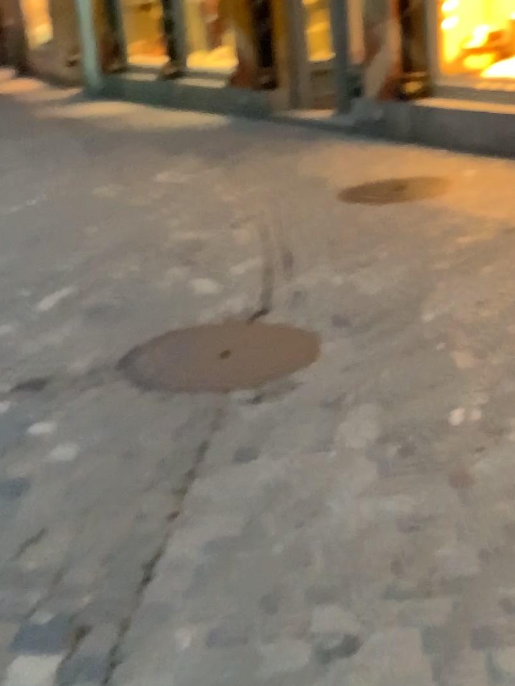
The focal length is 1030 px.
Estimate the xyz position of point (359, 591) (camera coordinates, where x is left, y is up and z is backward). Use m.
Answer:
(-0.22, -0.53, -2.24)

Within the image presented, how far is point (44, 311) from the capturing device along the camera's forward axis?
4.39 m

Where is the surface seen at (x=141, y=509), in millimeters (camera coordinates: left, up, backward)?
(295, -424, -2712)

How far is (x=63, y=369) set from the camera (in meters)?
3.74

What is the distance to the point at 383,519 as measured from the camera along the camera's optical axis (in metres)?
2.52

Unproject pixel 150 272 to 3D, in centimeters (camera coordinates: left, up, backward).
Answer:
(49, 33, -483)

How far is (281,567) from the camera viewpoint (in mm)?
2371

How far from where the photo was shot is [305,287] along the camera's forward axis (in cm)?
446

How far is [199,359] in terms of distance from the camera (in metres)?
3.75

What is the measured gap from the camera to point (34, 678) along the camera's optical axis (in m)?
2.09

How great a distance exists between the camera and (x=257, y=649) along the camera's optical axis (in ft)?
6.88

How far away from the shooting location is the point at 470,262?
4.48m
